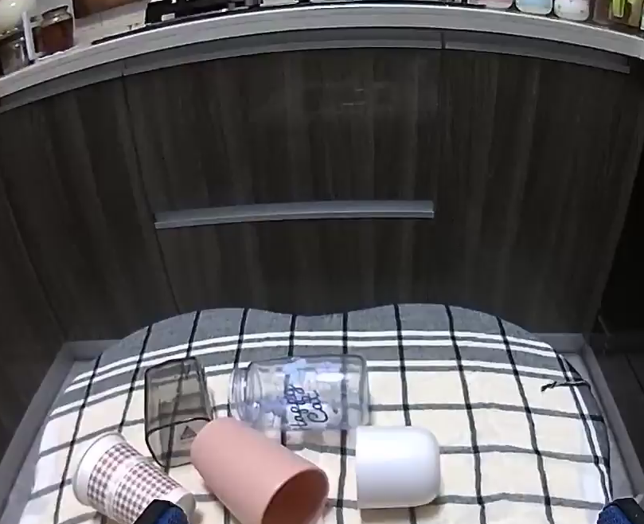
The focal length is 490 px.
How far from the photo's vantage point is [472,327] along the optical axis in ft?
1.79

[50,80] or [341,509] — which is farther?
[50,80]

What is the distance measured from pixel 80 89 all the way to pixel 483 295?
97.0cm

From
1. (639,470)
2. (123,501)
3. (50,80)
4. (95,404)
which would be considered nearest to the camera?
(123,501)

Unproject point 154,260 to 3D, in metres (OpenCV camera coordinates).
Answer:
(-0.383, -0.017, 1.079)

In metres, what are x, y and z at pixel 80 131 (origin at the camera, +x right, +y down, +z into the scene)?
(-0.505, -0.291, 0.919)

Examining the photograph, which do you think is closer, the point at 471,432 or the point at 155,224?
the point at 471,432

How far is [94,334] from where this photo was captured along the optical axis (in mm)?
1215

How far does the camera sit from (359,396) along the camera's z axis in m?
0.41

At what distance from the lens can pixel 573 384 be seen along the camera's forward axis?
0.45 metres

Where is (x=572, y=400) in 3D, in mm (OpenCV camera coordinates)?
(254, 134, 437)

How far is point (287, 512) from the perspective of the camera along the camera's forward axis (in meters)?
0.35

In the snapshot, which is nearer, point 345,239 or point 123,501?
point 123,501

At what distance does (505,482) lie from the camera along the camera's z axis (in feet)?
1.21

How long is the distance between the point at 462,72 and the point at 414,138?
0.15 m

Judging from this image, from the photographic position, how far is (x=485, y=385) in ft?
1.54

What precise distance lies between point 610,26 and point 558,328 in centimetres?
73.3

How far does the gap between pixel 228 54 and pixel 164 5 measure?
0.34 meters

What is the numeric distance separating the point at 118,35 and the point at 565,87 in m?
0.87

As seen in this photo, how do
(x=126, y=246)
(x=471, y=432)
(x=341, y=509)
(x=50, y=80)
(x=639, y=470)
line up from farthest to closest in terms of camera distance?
(x=126, y=246) > (x=50, y=80) > (x=639, y=470) > (x=471, y=432) > (x=341, y=509)

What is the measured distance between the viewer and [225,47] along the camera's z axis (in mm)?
821

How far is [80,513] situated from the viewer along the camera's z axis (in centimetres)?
37.2

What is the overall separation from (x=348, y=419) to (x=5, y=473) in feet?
3.22
